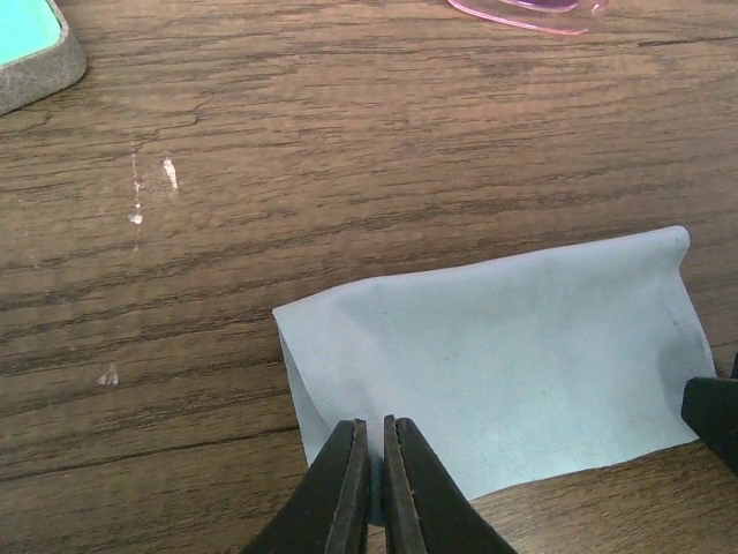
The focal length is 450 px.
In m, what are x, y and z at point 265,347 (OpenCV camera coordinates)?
(-0.032, 0.020, 0.133)

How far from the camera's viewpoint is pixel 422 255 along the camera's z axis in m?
0.15

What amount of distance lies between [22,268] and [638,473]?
0.639 feet

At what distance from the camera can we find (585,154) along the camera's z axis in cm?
16.7

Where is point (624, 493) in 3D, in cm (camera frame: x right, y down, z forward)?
(7.7, 6.5, 13.7)

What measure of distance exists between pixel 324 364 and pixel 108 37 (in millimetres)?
132

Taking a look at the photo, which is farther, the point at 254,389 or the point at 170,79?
the point at 170,79

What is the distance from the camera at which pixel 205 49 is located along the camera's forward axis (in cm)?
15.5

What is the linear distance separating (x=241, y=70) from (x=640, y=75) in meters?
0.16

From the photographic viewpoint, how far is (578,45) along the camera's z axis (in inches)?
7.06

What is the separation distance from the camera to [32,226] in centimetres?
13.2

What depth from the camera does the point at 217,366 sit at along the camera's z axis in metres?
0.13

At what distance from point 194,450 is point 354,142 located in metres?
0.11

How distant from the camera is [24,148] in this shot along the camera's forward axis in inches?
5.41

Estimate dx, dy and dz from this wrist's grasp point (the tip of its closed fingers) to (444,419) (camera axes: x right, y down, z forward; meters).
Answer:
(0.020, 0.006, 0.037)

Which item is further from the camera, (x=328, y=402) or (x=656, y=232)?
(x=656, y=232)

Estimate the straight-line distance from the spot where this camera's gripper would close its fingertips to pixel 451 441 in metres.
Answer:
0.04

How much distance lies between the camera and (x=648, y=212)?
164 millimetres

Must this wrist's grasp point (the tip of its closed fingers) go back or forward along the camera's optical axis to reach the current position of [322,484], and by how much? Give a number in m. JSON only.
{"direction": "back", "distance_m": 0.031}

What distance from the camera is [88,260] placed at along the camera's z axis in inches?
5.19

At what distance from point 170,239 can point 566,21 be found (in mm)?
174

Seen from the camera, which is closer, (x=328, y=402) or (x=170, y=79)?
(x=328, y=402)

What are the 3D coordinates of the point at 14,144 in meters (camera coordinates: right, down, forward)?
(-0.110, -0.042, 0.137)

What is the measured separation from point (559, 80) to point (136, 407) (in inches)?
7.27

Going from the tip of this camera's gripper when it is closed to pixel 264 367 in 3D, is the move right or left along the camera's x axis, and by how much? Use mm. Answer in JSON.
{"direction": "left", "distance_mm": 32}
